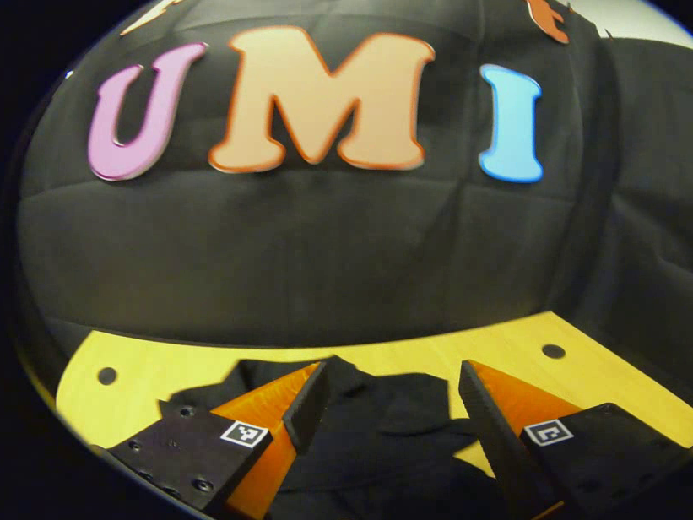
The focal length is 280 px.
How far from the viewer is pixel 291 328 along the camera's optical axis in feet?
1.498

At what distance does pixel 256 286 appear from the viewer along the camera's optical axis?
42.4 cm

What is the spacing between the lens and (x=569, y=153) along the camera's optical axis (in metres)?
0.354

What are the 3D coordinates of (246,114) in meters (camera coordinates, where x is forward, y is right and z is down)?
(0.330, -0.165, -0.244)

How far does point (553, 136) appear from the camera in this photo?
0.358 metres

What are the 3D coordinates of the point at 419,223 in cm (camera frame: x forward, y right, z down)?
(42.6, 12.1, -6.9)

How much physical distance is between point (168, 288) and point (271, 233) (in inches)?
9.47

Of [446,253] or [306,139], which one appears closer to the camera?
[306,139]

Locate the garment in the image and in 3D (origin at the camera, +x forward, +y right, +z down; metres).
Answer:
[388,427], at (0.258, 0.039, 0.228)

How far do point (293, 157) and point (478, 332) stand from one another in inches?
19.66

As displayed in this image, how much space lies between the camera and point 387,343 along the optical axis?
464mm

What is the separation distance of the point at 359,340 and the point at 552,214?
19.51 inches

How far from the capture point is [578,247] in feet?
1.311

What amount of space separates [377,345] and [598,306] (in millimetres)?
540

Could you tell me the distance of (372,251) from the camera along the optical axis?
428mm

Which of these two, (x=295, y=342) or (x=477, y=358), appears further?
(x=295, y=342)

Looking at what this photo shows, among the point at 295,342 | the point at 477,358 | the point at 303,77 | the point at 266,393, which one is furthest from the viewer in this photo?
the point at 295,342

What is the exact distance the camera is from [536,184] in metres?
0.403
